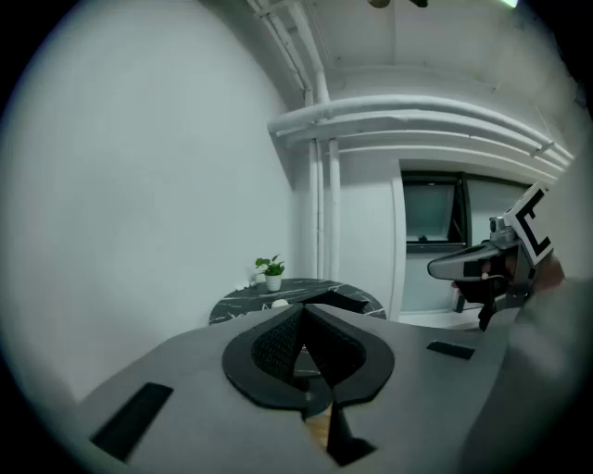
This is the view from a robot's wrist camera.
Q: In this image, which is closer: the spot at [378, 207] or the spot at [217, 124]? Return JSON.
A: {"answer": "spot at [217, 124]"}
Q: Any idea how far the spot at [217, 124] is from the spot at [252, 249] (inches)? Return JSON.
A: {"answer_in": 31.1}
Q: Work out how far the spot at [252, 249] is from the camera's viewpoint. Give it in inches. Return JSON.
A: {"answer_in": 36.2}
Q: I want the one farther from the camera, the spot at [365, 125] or the spot at [425, 240]. Return JSON.
A: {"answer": "spot at [425, 240]"}
